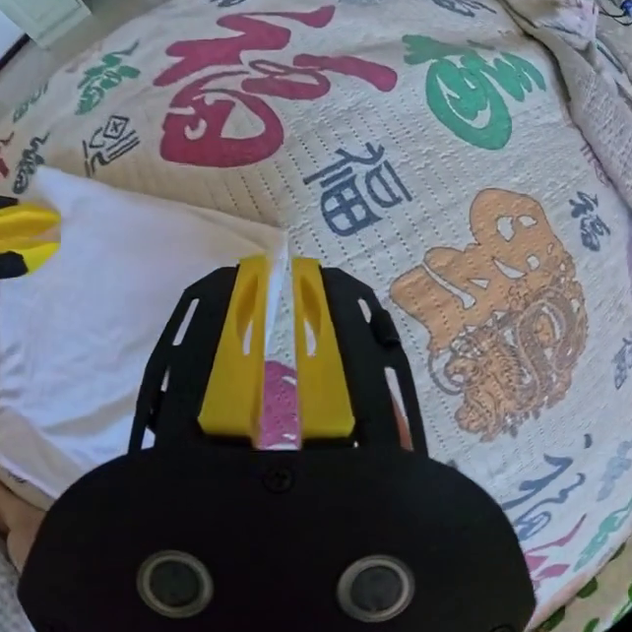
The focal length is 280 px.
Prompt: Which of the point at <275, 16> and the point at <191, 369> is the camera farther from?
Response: The point at <275, 16>.

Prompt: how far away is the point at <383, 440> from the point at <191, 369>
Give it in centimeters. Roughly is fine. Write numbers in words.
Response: Five centimetres.

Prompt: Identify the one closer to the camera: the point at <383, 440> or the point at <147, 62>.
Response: The point at <383, 440>.

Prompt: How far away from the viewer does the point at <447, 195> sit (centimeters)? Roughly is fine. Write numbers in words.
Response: Eighteen centimetres.

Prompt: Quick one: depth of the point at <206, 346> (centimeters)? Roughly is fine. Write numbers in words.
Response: Eight centimetres.

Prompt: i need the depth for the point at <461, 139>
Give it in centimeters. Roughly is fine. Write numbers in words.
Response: Eighteen centimetres.

